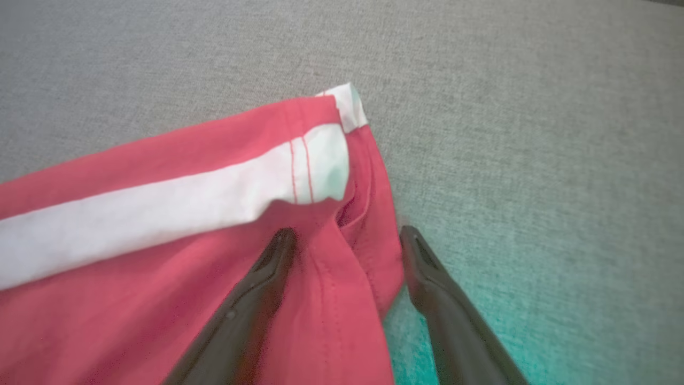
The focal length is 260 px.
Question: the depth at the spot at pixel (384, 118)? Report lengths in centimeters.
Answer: 10.7 cm.

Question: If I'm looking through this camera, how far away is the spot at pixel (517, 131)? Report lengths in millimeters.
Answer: 98 mm.

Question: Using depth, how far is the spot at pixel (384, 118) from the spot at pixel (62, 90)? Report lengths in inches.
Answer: 7.4 in.

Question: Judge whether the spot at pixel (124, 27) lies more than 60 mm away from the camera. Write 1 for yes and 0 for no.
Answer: 1

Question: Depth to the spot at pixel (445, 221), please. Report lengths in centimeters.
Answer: 9.4 cm.

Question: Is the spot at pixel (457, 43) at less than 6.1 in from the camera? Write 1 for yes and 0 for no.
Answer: 1

